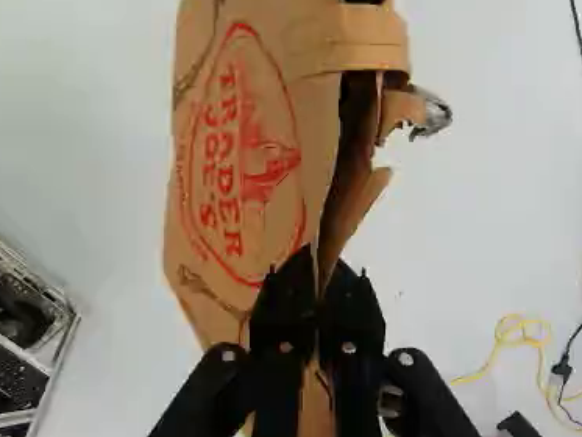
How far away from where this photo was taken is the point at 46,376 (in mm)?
648

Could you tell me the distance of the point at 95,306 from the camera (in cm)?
96.1

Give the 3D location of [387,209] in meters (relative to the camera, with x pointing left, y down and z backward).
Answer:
(-0.305, -0.029, -1.160)

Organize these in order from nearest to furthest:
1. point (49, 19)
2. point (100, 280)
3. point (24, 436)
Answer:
point (24, 436)
point (49, 19)
point (100, 280)

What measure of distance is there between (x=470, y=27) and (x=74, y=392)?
1508 millimetres

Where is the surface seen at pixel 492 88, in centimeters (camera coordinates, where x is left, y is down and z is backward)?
(-66.4, -43.2, -117.2)

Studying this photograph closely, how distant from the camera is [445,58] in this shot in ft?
3.569

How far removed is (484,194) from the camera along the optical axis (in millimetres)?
1278

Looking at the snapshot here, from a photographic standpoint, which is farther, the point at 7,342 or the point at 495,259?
the point at 495,259

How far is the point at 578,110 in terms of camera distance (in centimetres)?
132.4

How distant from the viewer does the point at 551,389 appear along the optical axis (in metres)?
1.698

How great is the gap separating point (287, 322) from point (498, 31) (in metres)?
1.345

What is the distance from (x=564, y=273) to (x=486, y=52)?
1031mm

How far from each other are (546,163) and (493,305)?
0.583 meters

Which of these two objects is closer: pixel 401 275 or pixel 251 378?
pixel 251 378

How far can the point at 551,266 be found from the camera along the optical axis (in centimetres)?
149.6

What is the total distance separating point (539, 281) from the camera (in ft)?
4.893

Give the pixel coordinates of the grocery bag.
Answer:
[247,164]
